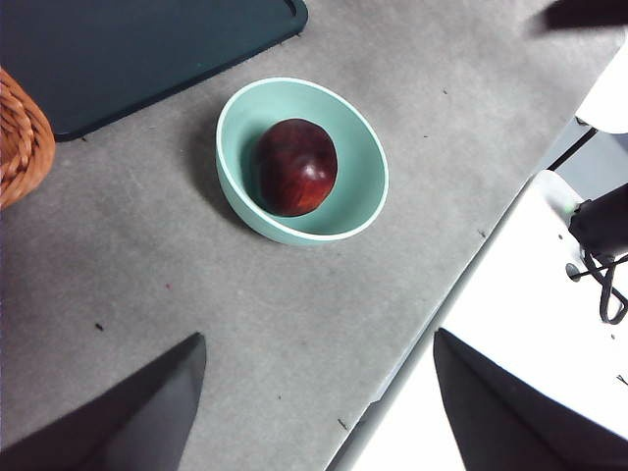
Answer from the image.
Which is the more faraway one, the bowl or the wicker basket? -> bowl
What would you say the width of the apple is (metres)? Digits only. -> 0.056
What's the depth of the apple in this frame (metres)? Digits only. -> 0.280
